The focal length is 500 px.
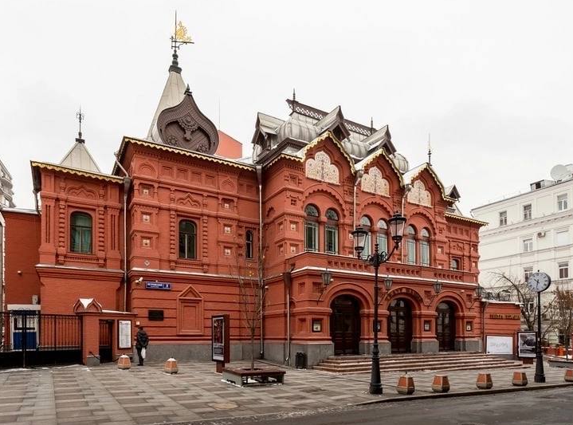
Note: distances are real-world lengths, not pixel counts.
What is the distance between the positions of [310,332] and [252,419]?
11.7 meters

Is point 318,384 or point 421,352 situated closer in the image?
point 318,384

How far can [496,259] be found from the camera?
56669 millimetres

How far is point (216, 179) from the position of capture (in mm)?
28093

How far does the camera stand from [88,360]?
72.0 ft

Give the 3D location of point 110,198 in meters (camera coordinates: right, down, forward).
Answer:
(-9.47, -0.77, 26.58)

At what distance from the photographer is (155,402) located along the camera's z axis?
13.8 meters

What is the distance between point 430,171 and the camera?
108 feet

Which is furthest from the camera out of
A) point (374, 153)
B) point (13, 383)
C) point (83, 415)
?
point (374, 153)

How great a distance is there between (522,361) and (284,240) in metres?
16.5

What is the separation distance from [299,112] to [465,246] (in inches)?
666

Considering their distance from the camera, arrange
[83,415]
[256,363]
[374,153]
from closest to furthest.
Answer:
[83,415]
[256,363]
[374,153]

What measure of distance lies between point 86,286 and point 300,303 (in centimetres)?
1084

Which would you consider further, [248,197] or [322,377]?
[248,197]

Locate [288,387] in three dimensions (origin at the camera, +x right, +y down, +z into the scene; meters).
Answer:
(0.05, 6.05, 17.22)

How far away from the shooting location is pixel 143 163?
25.8 meters

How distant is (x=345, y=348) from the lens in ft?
84.7

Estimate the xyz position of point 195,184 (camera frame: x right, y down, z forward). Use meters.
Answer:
(-5.03, -1.55, 27.39)

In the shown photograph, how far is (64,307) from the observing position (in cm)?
2429

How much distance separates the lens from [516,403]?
49.6 ft

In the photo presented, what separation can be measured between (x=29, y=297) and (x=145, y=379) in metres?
13.2

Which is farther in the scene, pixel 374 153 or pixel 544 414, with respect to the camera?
pixel 374 153

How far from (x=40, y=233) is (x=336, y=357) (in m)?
18.1
